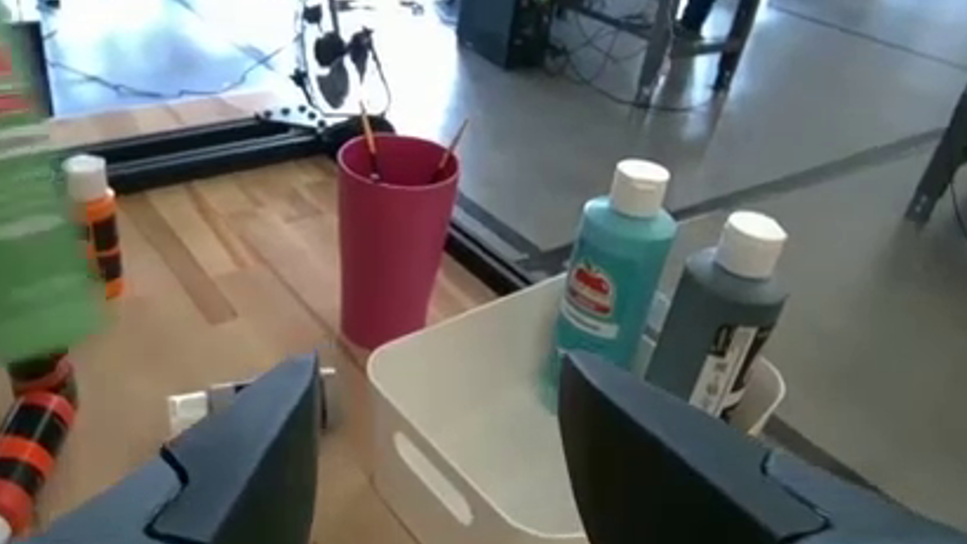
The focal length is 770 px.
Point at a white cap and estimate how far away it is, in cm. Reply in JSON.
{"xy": [751, 243], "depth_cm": 35.4}
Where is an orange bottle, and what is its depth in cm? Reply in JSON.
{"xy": [92, 196], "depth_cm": 50.3}
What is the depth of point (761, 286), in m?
0.360
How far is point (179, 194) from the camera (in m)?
0.679
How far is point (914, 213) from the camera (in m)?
2.620
